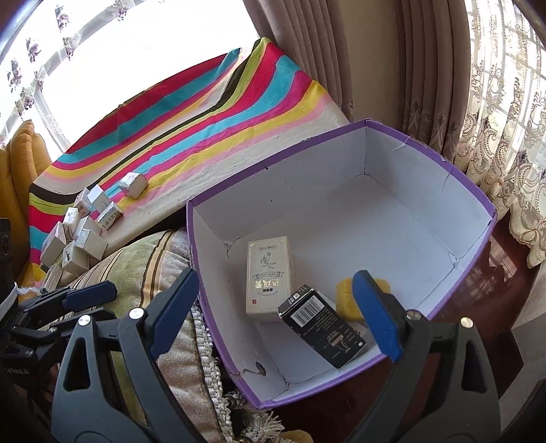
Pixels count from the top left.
1. For the yellow sponge located at <345, 296> and the black carton located at <321, 324>, how much farther from the camera is the first? I need it in inches.
2.0 inches
2. What's the distance to the white carton located at <270, 273> from the camera position? I need it in inches.
8.9 inches
3. Is the spot at <220, 92> less than 40 inches from the camera? Reply YES or NO.
YES
